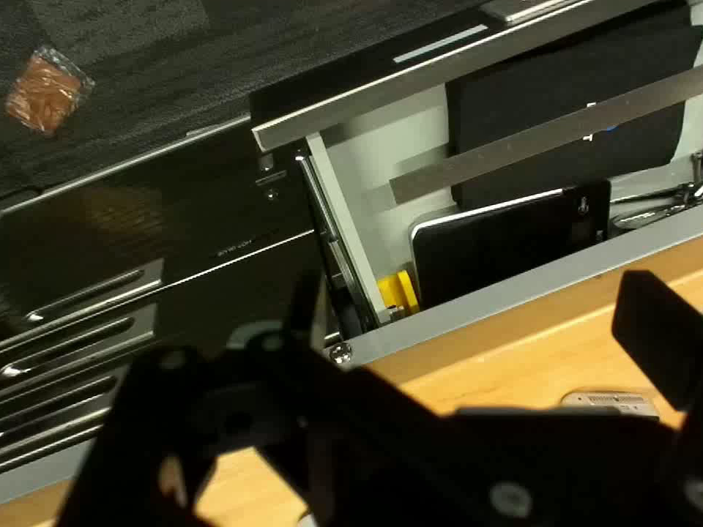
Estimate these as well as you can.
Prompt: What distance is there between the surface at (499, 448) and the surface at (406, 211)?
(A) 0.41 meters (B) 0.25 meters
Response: (A) 0.41 meters

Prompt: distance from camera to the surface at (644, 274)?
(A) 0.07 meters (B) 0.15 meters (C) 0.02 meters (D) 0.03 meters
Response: (B) 0.15 meters

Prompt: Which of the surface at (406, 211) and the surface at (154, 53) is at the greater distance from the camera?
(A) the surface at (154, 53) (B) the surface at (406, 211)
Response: (A) the surface at (154, 53)

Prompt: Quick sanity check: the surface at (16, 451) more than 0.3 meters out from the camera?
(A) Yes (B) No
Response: (A) Yes

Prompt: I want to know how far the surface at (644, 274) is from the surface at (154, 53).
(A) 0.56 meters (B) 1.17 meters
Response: (B) 1.17 meters

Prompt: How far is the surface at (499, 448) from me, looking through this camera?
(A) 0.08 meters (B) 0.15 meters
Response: (A) 0.08 meters

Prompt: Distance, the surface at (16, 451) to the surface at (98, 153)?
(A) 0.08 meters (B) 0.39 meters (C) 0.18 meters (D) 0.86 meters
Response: (D) 0.86 meters

